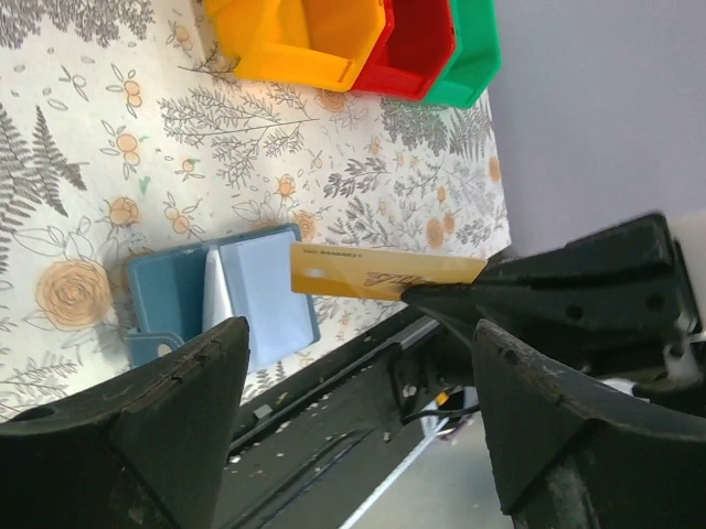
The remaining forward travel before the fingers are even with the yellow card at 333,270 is 6 cm.
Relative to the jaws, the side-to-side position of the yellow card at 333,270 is 1 cm to the left.
